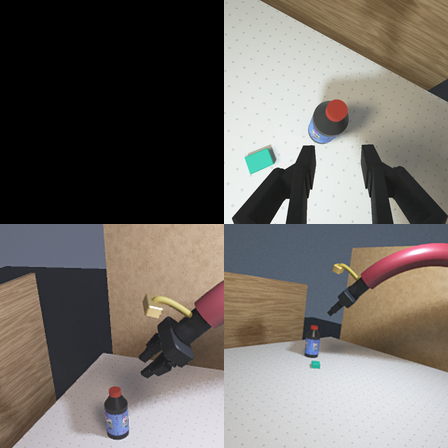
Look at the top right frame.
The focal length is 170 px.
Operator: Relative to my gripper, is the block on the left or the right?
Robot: left
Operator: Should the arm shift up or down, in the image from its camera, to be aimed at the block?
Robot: down
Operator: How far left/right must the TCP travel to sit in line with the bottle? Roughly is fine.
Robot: left: 13 mm
